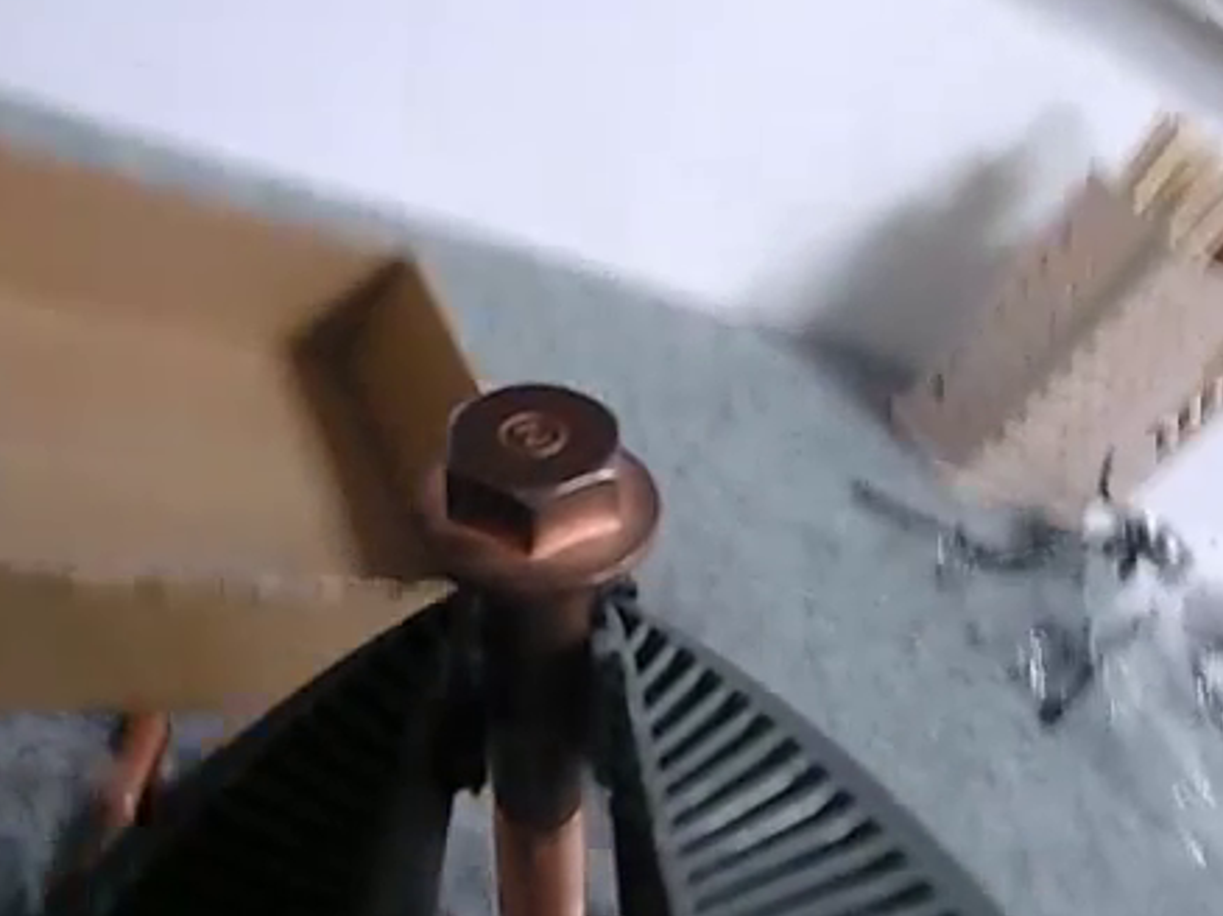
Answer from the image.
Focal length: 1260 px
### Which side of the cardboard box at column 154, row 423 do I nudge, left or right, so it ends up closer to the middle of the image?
Left

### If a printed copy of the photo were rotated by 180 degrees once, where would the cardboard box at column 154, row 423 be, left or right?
Right

